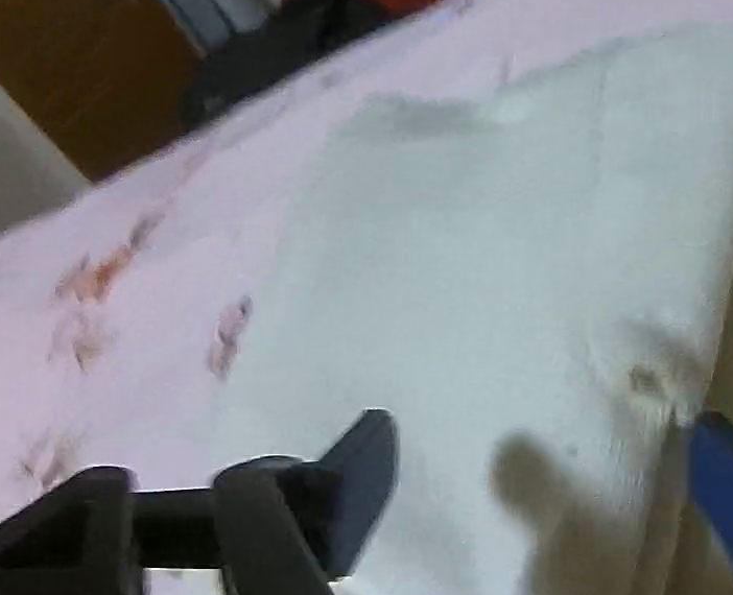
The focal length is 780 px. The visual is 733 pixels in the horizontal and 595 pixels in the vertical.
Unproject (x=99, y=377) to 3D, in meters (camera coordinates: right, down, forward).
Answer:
(-0.162, 0.049, 0.450)

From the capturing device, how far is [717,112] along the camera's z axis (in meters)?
0.200

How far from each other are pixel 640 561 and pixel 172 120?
249.8cm

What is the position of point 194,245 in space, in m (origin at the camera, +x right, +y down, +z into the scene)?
(-0.106, -0.030, 0.470)

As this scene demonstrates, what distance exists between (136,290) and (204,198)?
0.078 metres

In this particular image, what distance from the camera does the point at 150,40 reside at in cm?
225.4

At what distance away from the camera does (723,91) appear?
0.202 meters

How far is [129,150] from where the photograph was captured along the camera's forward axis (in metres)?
2.616

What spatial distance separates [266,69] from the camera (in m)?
1.227

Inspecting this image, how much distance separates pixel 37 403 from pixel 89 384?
7.7 centimetres

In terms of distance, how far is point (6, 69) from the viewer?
2501mm

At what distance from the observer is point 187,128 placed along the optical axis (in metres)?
1.319

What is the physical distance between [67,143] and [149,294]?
98.07 inches

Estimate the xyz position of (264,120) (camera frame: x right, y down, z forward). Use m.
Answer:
(-0.077, -0.127, 0.558)

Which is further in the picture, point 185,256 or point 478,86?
point 185,256

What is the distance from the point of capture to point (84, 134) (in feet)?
8.618

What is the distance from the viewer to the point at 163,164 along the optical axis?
2.097 ft

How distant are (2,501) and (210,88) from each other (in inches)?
37.96
